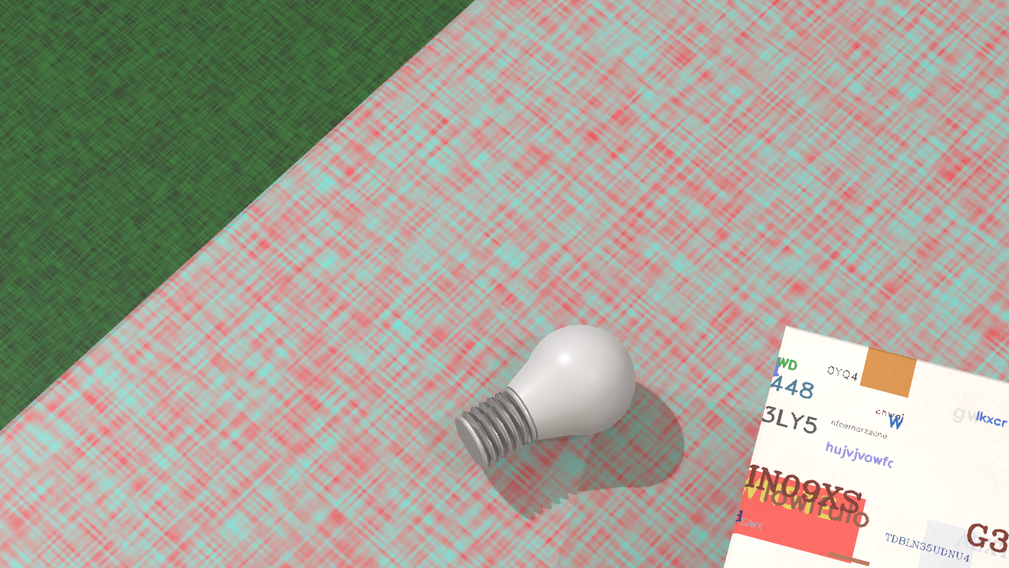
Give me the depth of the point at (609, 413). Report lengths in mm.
610

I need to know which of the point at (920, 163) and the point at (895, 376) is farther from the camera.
point at (920, 163)

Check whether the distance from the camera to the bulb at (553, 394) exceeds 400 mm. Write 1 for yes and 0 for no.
1

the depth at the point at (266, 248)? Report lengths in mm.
646

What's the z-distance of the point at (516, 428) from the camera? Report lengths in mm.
608

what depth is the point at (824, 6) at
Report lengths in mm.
679

